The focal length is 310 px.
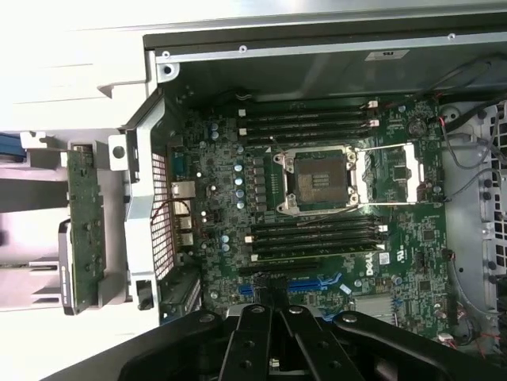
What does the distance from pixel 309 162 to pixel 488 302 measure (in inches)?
10.88

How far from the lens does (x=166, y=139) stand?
0.931 ft

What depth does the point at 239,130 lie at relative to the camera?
33.4 cm

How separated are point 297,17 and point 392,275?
12.61 inches

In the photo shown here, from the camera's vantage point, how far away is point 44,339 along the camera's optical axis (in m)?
0.371

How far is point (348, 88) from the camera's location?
322 mm

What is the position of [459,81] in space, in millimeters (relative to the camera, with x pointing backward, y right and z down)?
(-306, 206, -111)

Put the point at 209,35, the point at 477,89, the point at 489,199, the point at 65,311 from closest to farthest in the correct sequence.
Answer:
the point at 209,35, the point at 65,311, the point at 477,89, the point at 489,199

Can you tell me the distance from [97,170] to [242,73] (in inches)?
8.71

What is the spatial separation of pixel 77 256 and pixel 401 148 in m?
0.359

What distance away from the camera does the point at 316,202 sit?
0.351 meters

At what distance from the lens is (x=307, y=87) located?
0.314m

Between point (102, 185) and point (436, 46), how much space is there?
1.153 ft

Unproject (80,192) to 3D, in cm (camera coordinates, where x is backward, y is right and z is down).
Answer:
(-29.9, -16.6, -0.2)

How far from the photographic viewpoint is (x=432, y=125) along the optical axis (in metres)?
0.353

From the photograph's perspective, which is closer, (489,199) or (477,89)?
(477,89)

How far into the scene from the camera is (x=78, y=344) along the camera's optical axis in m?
0.371

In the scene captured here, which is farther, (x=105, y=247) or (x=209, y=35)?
(x=105, y=247)

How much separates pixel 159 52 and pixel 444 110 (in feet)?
1.095

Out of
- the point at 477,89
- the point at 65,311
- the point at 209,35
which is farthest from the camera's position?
the point at 477,89

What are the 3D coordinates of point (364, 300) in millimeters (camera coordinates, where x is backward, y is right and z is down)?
(-355, 128, 121)

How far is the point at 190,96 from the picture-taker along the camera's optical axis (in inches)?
12.02
